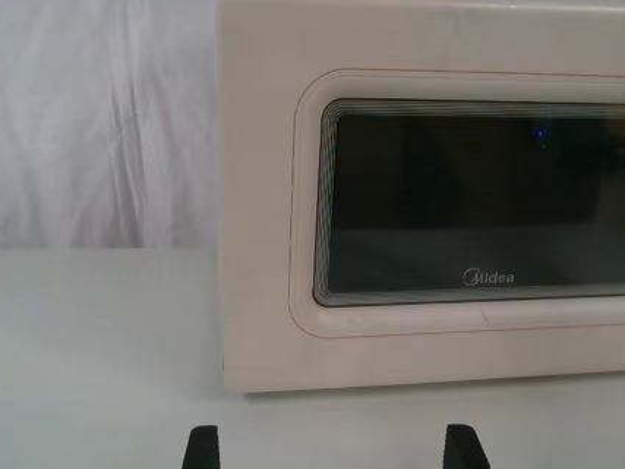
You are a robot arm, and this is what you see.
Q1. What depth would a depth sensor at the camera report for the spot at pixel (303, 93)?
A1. 297 millimetres.

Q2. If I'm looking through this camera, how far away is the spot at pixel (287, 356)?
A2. 357 millimetres.

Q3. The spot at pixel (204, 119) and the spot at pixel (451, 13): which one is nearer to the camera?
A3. The spot at pixel (451, 13).

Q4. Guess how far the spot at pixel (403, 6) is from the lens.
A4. 289 millimetres.

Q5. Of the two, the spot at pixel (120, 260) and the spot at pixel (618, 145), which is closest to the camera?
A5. The spot at pixel (618, 145).

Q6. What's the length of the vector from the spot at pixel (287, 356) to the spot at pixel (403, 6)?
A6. 209 millimetres.

